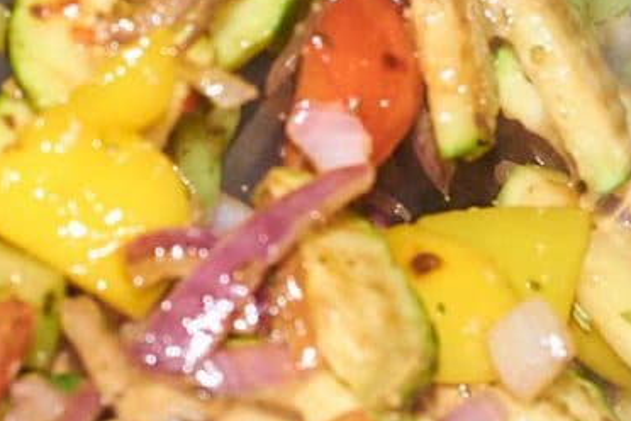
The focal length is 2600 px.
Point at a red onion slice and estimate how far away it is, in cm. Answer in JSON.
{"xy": [238, 274], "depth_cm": 39.8}
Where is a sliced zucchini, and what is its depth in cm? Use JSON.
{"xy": [541, 33], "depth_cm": 43.6}
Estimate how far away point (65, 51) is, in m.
0.411
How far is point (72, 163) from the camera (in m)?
0.405
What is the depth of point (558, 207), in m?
0.436
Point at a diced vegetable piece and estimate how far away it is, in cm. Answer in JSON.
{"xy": [440, 0], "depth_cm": 42.3}
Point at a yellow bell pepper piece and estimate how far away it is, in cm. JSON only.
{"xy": [89, 179], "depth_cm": 40.4}
